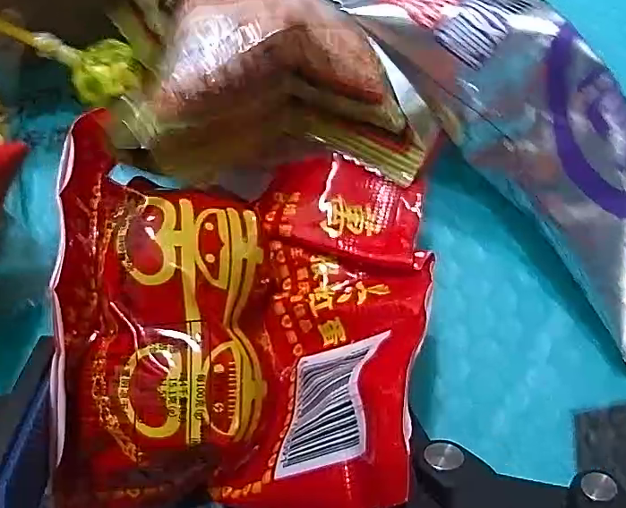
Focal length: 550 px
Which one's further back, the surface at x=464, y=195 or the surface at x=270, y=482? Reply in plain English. My answer is the surface at x=464, y=195.
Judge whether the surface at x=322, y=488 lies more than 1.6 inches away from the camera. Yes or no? Yes.
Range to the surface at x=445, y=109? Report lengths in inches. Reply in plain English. Around 5.3 inches.
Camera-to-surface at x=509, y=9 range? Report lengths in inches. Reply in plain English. Maybe 4.6 inches.
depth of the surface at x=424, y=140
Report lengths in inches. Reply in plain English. Looks like 5.4 inches.
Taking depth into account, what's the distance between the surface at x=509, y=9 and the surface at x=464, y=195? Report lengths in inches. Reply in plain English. 2.2 inches
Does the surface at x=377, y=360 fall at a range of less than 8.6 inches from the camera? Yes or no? Yes.
